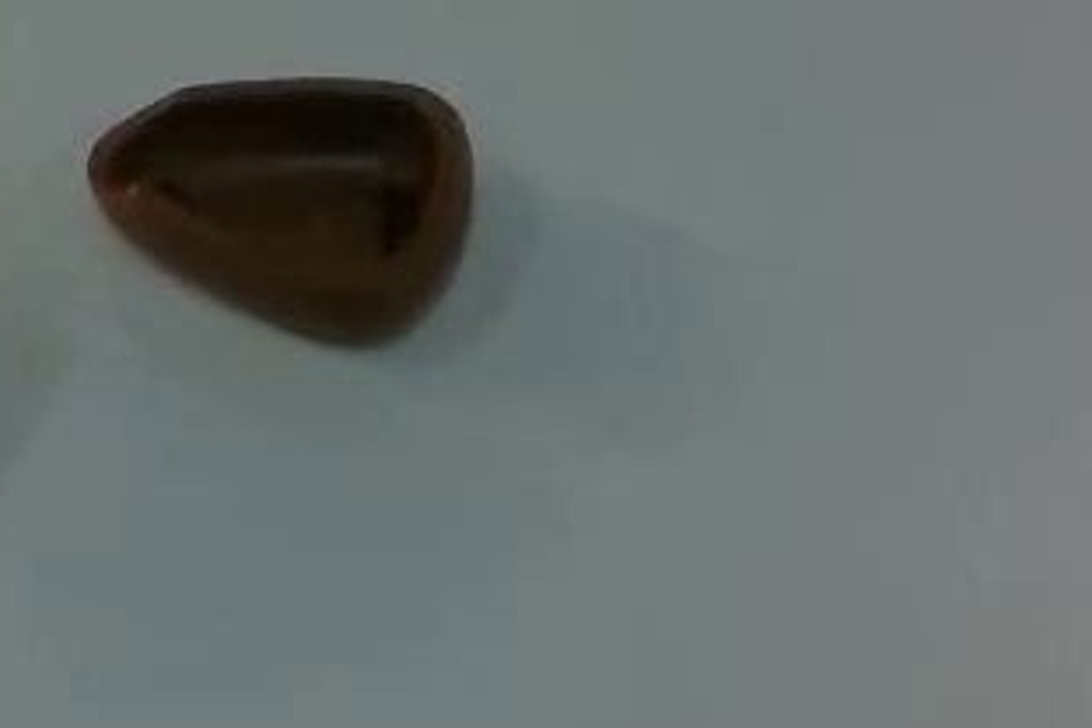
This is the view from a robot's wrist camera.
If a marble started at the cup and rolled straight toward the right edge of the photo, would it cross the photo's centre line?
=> yes
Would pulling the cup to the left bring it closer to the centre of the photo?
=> no
